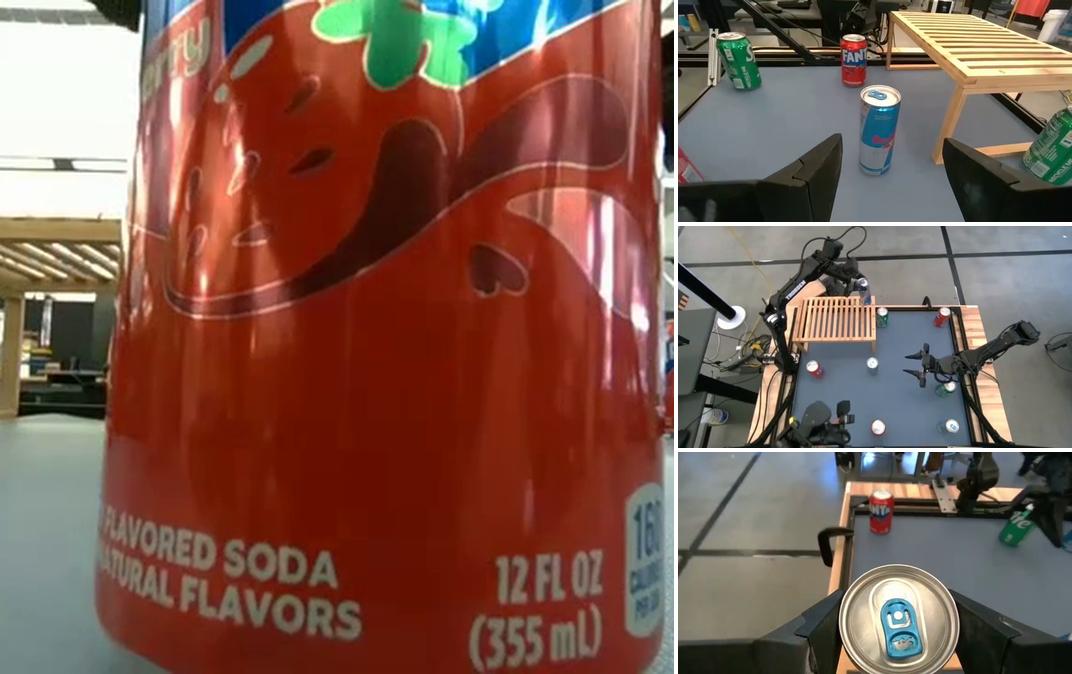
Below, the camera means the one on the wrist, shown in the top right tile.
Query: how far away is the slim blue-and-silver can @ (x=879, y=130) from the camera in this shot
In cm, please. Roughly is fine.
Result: 26 centimeters
